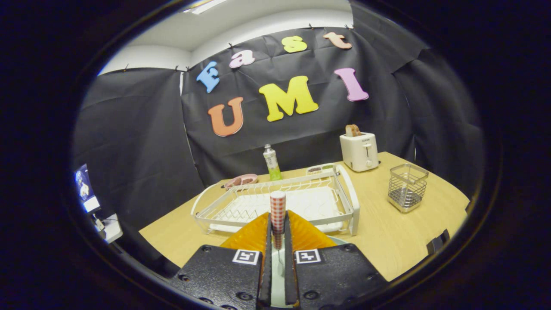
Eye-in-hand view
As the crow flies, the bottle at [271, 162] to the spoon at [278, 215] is 555 millimetres.
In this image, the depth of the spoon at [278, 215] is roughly 115 millimetres.
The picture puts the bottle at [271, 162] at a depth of 668 millimetres.
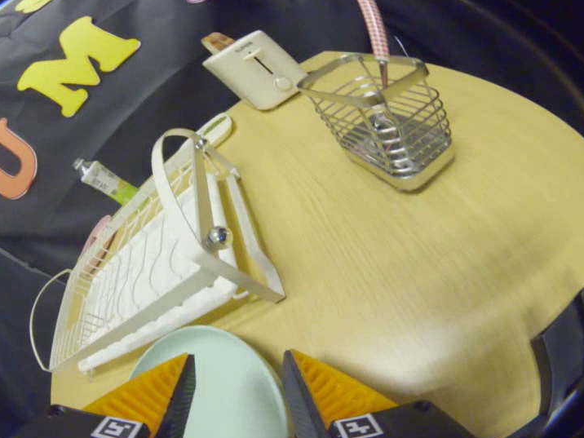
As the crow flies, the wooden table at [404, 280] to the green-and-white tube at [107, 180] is 600 millimetres.
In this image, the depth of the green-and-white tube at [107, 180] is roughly 480 millimetres.
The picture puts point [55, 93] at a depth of 420 millimetres.
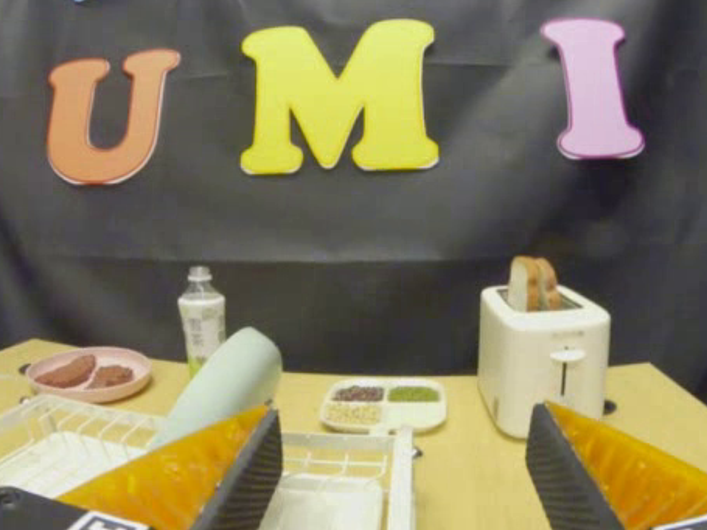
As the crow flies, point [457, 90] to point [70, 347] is 901 millimetres.
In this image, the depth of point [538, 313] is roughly 521 millimetres.
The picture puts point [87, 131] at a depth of 817 millimetres.
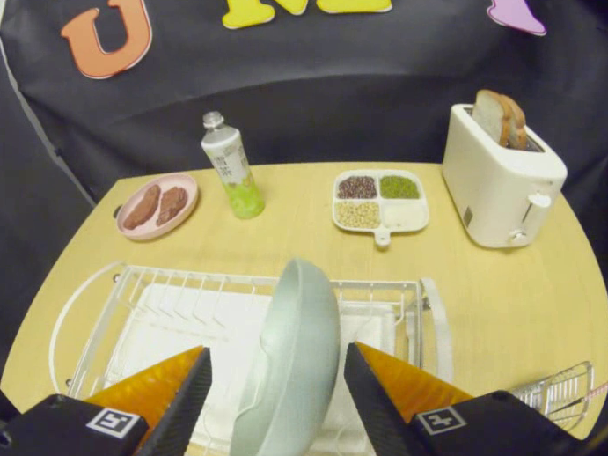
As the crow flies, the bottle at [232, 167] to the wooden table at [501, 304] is 479 millimetres.
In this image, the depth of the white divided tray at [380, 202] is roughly 490 millimetres.
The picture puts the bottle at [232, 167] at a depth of 432 millimetres.
